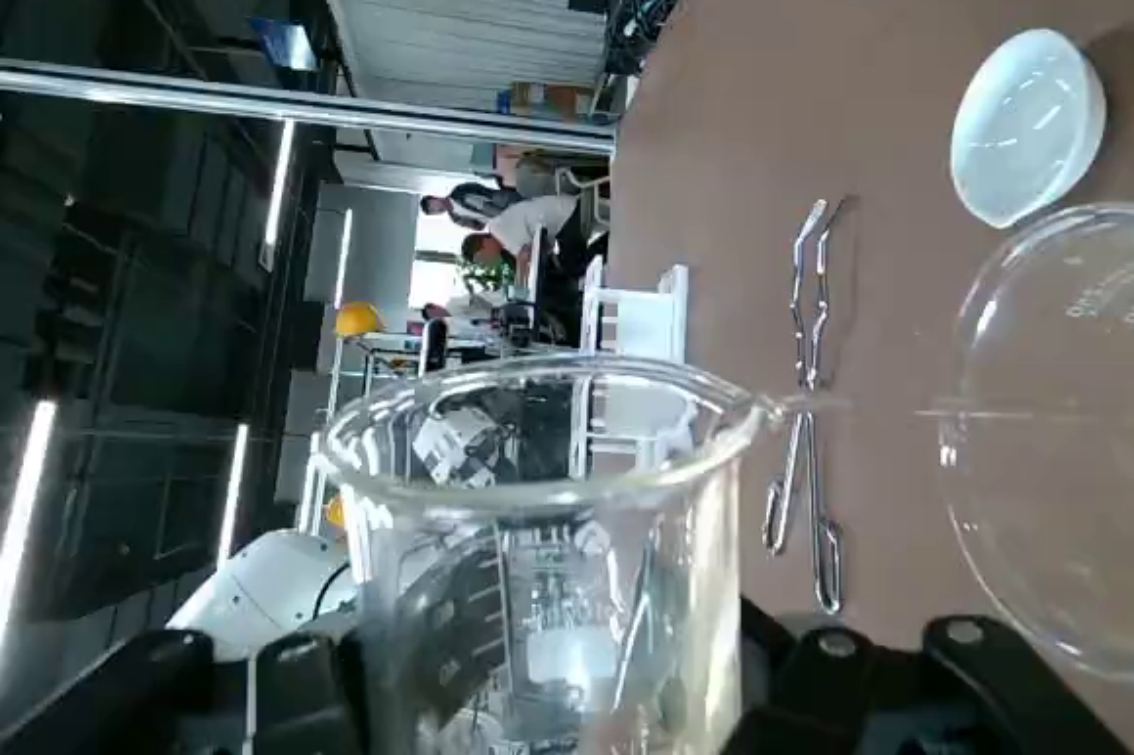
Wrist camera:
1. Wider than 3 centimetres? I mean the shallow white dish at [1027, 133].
Yes.
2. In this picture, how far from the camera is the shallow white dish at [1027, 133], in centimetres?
Roughly 26.5 centimetres.
